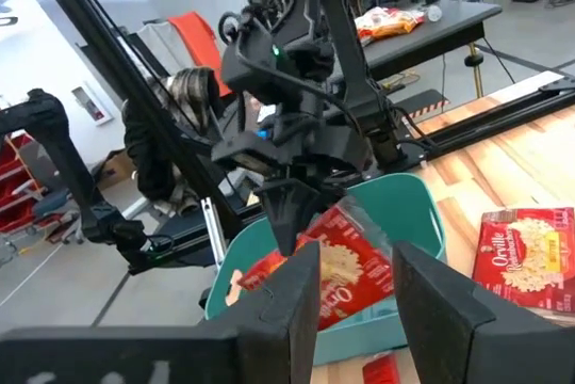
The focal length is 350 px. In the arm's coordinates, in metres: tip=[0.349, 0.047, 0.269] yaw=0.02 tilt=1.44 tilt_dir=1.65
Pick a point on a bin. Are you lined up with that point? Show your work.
Bin: at (392, 196)
Spot straight below the gripper: below the image
Error right in the image ~ 0.007 m
Error up in the image ~ 0.322 m
Image right, in the arm's axes = (cos(yaw), sin(yaw)) = (cos(0.02), sin(0.02)) = (1.000, 0.020)
Image up, in the arm's axes = (-sin(yaw), cos(yaw)) = (-0.020, 1.000)
Move = error right * image right + error up * image up = 0.007 * (1.000, 0.020) + 0.322 * (-0.020, 1.000) = (0.001, 0.322) m
New position = tip + move = (0.349, 0.047) + (0.001, 0.322) = (0.350, 0.369) m
Distance to move = sqrt(0.001**2 + 0.322**2) = 0.322 m
Lined up (within 0.02 m)? 0.322 >= 0.02, so no
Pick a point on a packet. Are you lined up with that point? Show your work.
Packet: at (525, 270)
Spot straight below the gripper: below the image
Error right in the image ~ 0.123 m
Error up in the image ~ 0.221 m
Image right, in the arm's axes = (cos(yaw), sin(yaw)) = (cos(0.02), sin(0.02)) = (1.000, 0.020)
Image up, in the arm's axes = (-sin(yaw), cos(yaw)) = (-0.020, 1.000)
Move = error right * image right + error up * image up = 0.123 * (1.000, 0.020) + 0.221 * (-0.020, 1.000) = (0.119, 0.223) m
New position = tip + move = (0.349, 0.047) + (0.119, 0.223) = (0.468, 0.270) m
Distance to move = sqrt(0.119**2 + 0.223**2) = 0.253 m
Lined up (within 0.02 m)? 0.253 >= 0.02, so no
